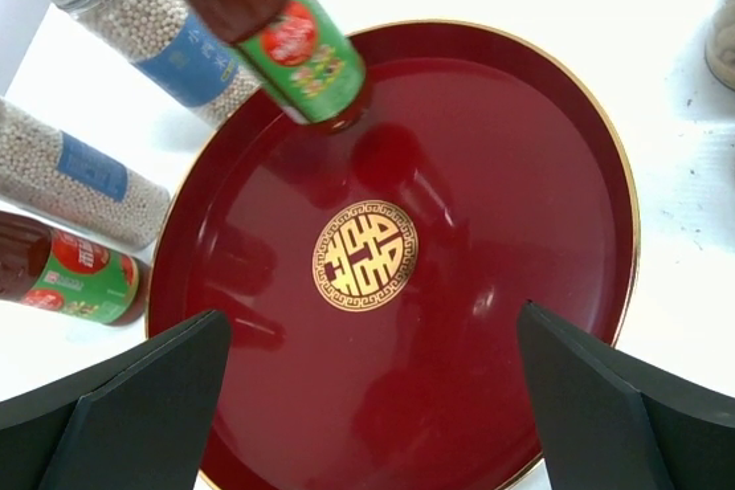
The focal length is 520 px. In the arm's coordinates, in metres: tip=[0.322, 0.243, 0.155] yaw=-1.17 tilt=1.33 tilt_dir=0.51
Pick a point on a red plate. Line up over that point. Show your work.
Red plate: pixel (374, 254)
Spot straight below the gripper: (490, 390)
Offset right in the picture ≈ -0.061 m
Offset up in the picture ≈ 0.084 m
Picture right, in the arm's axes = (cos(yaw), sin(yaw)) = (cos(-1.17), sin(-1.17)) = (0.390, -0.921)
Picture up, in the arm's axes = (-sin(yaw), cos(yaw)) = (0.921, 0.390)
Move = offset right × picture right + offset up × picture up = -0.061 × (0.390, -0.921) + 0.084 × (0.921, 0.390) = (0.054, 0.089) m
New position = tip + move = (0.322, 0.243) + (0.054, 0.089) = (0.376, 0.332) m
Distance to move = √(0.054² + 0.089²) = 0.104 m
Lined up to begin with (within 0.02 m)? 0.104 ≥ 0.02, so no
